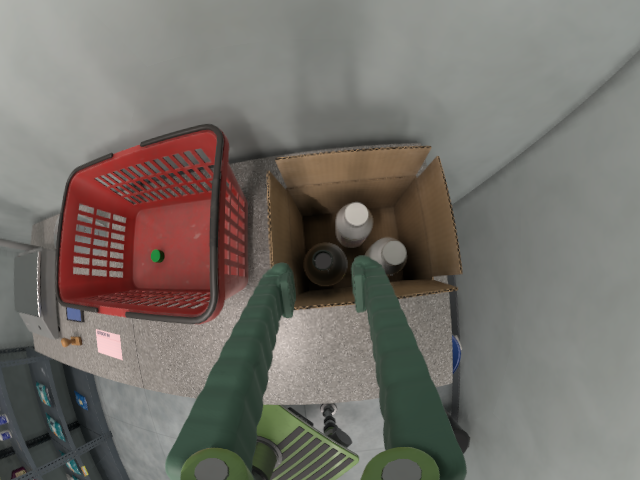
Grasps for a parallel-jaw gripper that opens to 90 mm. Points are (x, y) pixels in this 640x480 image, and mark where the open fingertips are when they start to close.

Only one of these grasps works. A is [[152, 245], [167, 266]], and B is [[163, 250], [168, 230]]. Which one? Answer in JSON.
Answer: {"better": "A", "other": "finger_hits_object"}

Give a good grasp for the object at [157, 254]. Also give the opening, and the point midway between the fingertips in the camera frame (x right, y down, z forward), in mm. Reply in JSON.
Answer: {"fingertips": [[158, 266], [161, 245]], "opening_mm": 52, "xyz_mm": [-402, 41, 555]}

